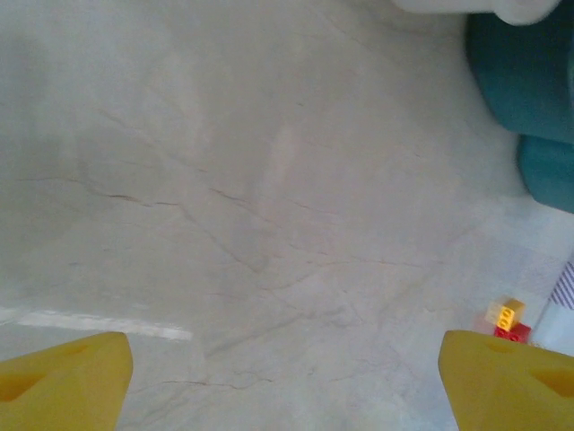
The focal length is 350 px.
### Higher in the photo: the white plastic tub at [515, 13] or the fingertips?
The white plastic tub at [515, 13].

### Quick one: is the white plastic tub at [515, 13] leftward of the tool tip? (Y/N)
N.

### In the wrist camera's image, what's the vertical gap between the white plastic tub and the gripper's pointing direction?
Up 8.5cm.

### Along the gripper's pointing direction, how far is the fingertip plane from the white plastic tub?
11.0cm.

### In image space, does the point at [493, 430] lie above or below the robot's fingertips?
Below.

